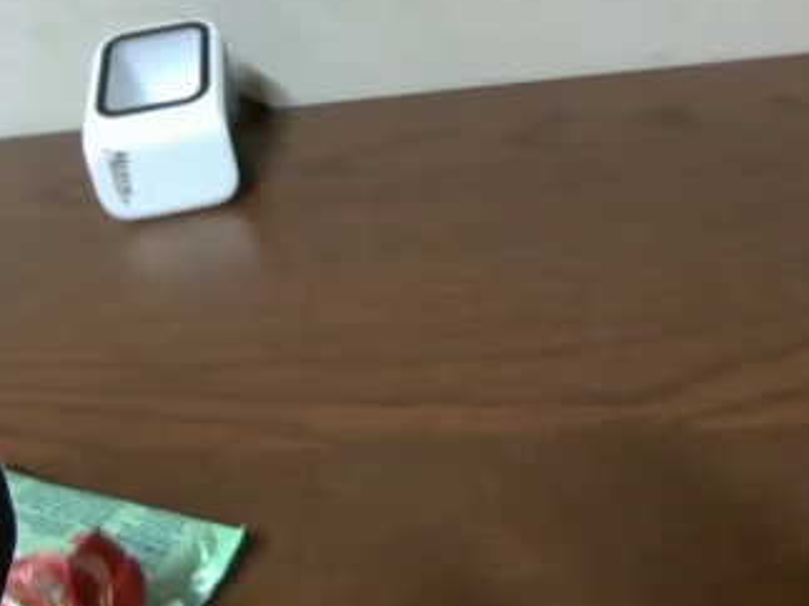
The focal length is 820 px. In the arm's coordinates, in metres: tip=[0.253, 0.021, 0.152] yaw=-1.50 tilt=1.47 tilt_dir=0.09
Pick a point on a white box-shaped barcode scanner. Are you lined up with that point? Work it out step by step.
White box-shaped barcode scanner: pixel (156, 128)
Going straight down, the gripper lands: below the image
Error right in the image ≈ -0.169 m
Error up in the image ≈ 0.372 m
Image right, in the arm's axes = (cos(yaw), sin(yaw)) = (cos(-1.50), sin(-1.50)) = (0.071, -0.997)
Image up, in the arm's axes = (-sin(yaw), cos(yaw)) = (0.997, 0.071)
Move = error right × image right + error up × image up = -0.169 × (0.071, -0.997) + 0.372 × (0.997, 0.071) = (0.359, 0.195) m
Goal = tip + move = (0.253, 0.021) + (0.359, 0.195) = (0.612, 0.216) m
Distance to move = √(0.359² + 0.195²) = 0.409 m
Lined up (within 0.02 m)? 0.409 ≥ 0.02, so no
